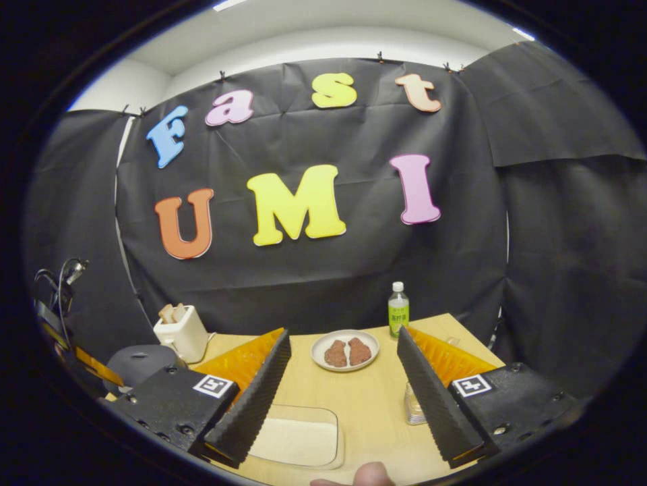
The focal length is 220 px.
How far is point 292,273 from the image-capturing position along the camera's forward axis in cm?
79.5

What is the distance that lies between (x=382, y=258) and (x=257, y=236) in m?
0.487

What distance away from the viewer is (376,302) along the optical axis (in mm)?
802

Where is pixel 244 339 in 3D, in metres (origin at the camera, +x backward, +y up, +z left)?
(-0.681, -0.400, 0.297)

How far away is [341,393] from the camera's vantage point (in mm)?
391

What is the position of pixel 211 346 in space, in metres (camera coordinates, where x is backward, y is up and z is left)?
(-0.628, -0.426, 0.426)

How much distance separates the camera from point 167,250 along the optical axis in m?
0.754

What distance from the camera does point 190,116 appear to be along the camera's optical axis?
71.1cm

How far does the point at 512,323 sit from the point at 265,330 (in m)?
1.150

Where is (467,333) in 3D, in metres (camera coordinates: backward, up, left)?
(-0.505, -0.321, -0.446)

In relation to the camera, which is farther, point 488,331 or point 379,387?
point 488,331

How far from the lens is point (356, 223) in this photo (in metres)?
0.791

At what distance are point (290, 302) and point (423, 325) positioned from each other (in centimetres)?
50.4

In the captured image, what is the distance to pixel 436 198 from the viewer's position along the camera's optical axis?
76.6 centimetres

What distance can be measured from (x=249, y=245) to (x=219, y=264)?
158 millimetres

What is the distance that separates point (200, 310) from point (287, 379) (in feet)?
1.813

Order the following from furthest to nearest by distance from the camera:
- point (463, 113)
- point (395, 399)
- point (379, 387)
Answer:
point (463, 113)
point (379, 387)
point (395, 399)

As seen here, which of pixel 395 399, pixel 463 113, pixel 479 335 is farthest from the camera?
pixel 479 335

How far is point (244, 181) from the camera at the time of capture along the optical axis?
2.566ft

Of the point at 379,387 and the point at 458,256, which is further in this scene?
the point at 458,256

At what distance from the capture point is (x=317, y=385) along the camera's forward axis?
430 millimetres

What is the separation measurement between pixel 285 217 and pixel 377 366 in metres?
0.647

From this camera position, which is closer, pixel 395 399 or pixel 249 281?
pixel 395 399
